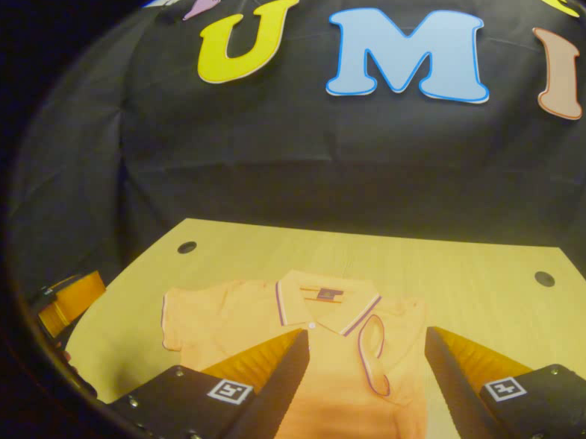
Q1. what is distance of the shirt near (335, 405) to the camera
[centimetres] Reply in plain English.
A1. Measured from the camera, the shirt near (335, 405) is 19.2 centimetres away.

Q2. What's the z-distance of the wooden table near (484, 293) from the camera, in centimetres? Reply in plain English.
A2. The estimated depth of the wooden table near (484, 293) from the camera is 29.0 centimetres.

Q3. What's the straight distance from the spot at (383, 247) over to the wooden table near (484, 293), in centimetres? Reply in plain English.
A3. distance from the spot at (383, 247) to the wooden table near (484, 293) is roughly 23.6 centimetres

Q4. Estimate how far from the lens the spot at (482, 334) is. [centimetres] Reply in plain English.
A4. The distance between the lens and the spot at (482, 334) is 22.2 centimetres.

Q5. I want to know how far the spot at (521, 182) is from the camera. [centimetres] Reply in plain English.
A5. Along the camera's viewing axis, the spot at (521, 182) is 34.2 centimetres out.

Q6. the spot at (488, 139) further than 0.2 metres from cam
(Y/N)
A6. Y

